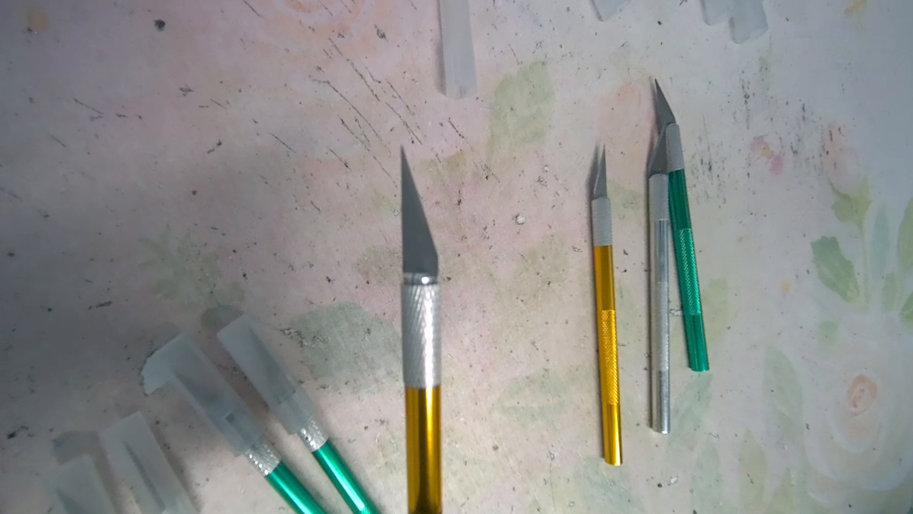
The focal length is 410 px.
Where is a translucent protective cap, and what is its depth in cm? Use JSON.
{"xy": [141, 463], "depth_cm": 12.5}
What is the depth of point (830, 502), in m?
0.24
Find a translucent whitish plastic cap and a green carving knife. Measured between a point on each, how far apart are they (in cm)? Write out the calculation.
Translucent whitish plastic cap: at (282, 393), depth ≈ 13.6 cm
Green carving knife: at (667, 165), depth ≈ 19.3 cm
Offset across the image ≈ 18.3 cm
Depth offset = 19.3 - 13.6 = 5.7 cm
Straight-line distance = √(offset across the image² + depth offset²) = √(18.3² + 5.7²) = 19.2 cm
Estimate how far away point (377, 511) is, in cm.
15.2
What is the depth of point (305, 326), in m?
0.14
